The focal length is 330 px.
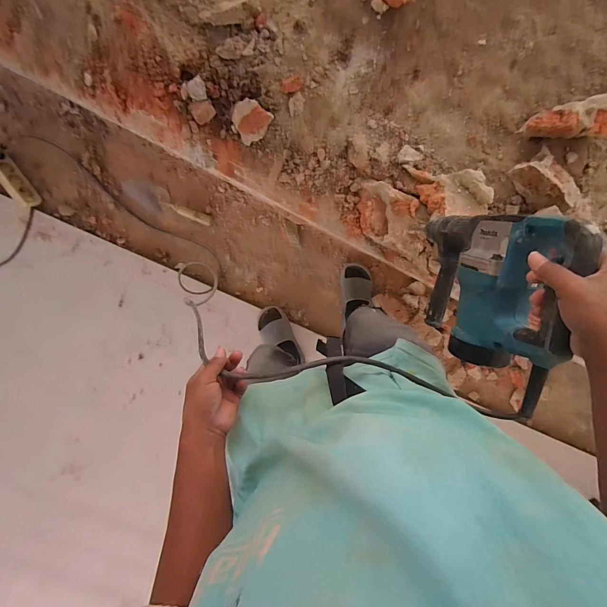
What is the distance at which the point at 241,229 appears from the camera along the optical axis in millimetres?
1205

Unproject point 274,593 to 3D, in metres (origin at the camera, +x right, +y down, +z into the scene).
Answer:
(-0.016, 0.170, 0.204)

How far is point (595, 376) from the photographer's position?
31.0cm

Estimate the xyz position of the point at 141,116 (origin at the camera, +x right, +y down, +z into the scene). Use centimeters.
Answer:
(-40.0, -46.9, 84.3)

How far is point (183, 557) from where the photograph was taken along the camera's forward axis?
0.37 metres

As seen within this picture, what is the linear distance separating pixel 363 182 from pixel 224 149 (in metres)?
0.38

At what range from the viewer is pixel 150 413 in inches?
59.51

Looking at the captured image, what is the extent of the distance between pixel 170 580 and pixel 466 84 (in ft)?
3.71

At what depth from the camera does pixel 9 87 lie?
1.08m

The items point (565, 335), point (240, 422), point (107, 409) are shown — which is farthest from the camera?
point (107, 409)

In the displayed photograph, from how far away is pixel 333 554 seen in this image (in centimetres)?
21.1

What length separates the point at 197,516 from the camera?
0.39m

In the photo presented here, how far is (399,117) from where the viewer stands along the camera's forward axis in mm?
840

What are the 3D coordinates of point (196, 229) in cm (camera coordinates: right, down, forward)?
(-37.3, -26.9, 120.4)

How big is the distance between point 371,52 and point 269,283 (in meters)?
0.78

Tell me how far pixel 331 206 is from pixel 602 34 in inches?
33.26

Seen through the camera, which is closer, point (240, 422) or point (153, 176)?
point (240, 422)

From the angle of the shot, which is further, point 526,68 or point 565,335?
point 526,68

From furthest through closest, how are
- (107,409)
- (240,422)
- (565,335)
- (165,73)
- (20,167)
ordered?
1. (107,409)
2. (20,167)
3. (165,73)
4. (240,422)
5. (565,335)

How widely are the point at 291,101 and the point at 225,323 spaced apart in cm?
75.9

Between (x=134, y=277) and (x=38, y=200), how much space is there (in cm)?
37.7

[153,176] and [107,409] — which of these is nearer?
[153,176]

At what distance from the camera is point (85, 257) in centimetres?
123.9
